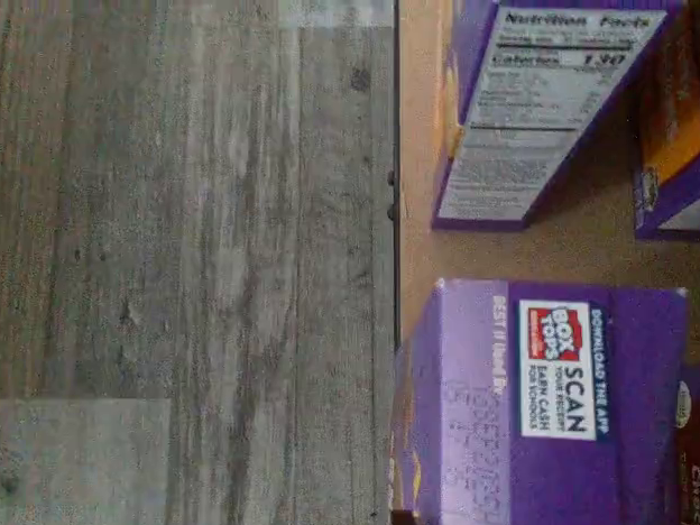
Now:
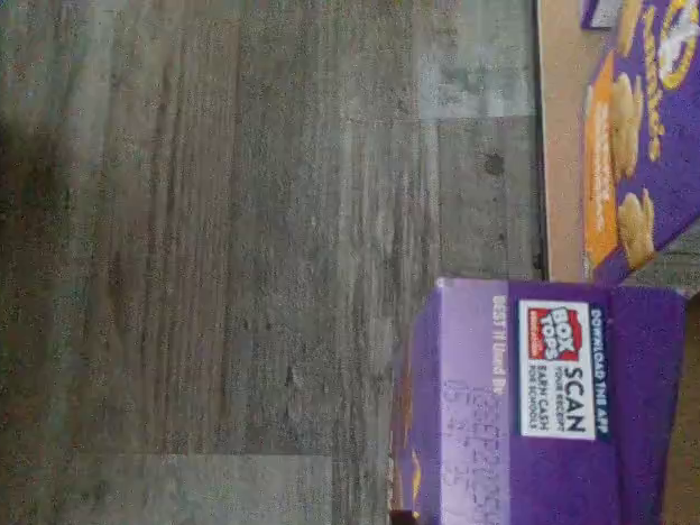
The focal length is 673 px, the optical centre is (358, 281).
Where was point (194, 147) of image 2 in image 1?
[25, 57]
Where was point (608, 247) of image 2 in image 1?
[440, 143]
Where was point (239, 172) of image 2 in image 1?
[75, 84]
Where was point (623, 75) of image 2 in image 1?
out of view
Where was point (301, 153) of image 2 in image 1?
[146, 63]
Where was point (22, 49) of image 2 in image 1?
out of view
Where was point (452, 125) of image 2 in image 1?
[316, 35]
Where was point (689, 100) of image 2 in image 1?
out of view
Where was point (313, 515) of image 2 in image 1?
[148, 463]
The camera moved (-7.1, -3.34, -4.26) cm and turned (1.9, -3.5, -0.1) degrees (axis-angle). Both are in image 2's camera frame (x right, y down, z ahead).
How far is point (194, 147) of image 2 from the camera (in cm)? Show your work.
In image 1: (25, 57)
Lens distortion: small
With the camera's turn undone = (25, 57) rotated by (-1.9, 3.5, 0.1) degrees = (78, 87)
Disparity in x = 78 - 194 = -116 px
Pixels from centre = 78 - 358 = -280 px
Depth = (focal length * move right - pixels from centre * move ahead) / disparity = (673 * (-7.1) - (-280) * (-4.26)) / (-116) = (-4778.3 - 1192.8) / (-116) = -5971.1 / (-116) = 51.5 cm
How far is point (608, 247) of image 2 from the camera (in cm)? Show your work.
In image 1: (440, 143)
Lens distortion: small
With the camera's turn undone = (440, 143) rotated by (-1.9, 3.5, 0.1) degrees = (482, 165)
Disparity in x = 482 - 608 = -126 px
Pixels from centre = 482 - 358 = 124 px
Depth = (focal length * move right - pixels from centre * move ahead) / disparity = (673 * (-7.1) - 124 * (-4.26)) / (-126) = (-4778.3 - (-528.24)) / (-126) = -4250.06 / (-126) = 33.7 cm
